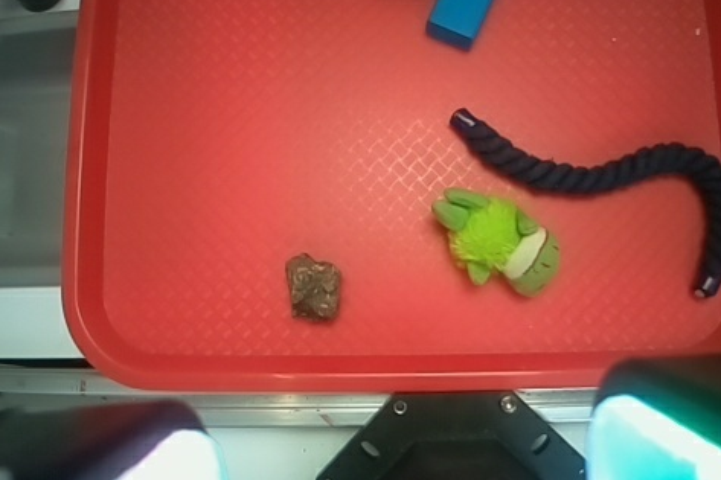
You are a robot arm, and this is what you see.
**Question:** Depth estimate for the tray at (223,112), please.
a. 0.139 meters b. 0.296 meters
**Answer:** b

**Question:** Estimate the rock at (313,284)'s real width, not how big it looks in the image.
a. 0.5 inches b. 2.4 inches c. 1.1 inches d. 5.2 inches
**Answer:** c

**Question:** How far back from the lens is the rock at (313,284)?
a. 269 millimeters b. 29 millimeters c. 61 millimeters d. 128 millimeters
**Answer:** a

